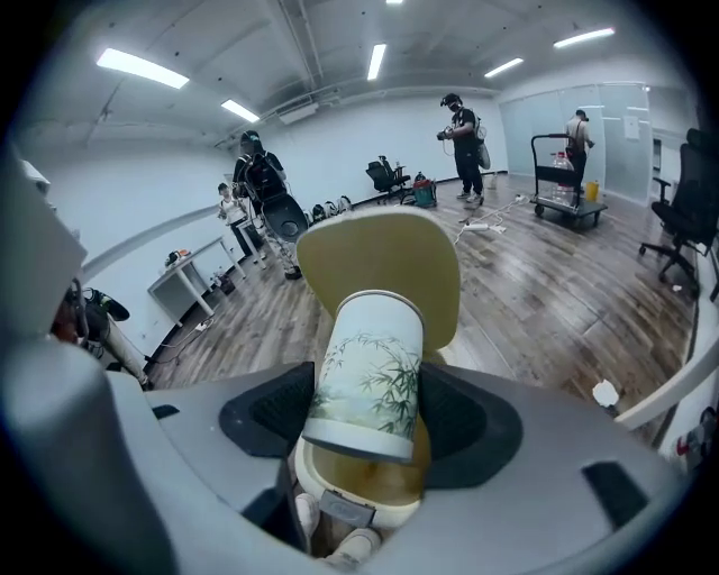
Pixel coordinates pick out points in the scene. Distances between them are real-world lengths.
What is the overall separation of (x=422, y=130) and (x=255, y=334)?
6.013m

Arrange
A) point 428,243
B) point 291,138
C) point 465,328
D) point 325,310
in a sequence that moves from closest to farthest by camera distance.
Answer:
point 428,243 < point 465,328 < point 325,310 < point 291,138

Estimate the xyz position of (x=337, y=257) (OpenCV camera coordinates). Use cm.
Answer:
(-2.9, -2.8, 18.7)

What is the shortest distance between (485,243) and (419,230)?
4.771ft

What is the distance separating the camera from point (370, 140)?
389.7cm

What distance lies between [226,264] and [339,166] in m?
3.876

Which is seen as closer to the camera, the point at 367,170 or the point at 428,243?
the point at 428,243

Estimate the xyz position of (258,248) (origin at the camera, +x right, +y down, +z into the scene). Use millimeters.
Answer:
(-2117, -678, 3062)

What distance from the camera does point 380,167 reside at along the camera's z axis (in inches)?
153.11

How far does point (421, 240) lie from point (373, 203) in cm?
467.2

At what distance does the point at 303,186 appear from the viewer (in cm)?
440.2

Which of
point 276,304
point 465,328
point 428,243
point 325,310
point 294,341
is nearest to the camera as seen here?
point 428,243

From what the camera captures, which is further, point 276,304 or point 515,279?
point 276,304

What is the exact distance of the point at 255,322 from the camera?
127.9cm

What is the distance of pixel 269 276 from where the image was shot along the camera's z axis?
6.870ft

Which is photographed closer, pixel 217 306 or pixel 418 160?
pixel 217 306

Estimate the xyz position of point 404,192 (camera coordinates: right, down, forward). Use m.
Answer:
(1.188, -2.583, 4.453)

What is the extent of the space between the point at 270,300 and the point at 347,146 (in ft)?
15.269

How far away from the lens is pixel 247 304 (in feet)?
5.280

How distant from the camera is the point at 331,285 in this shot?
21.3 centimetres

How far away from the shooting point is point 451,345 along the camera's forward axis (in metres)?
0.653

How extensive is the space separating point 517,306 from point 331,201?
5.092 meters

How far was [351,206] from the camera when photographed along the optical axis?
4710 millimetres
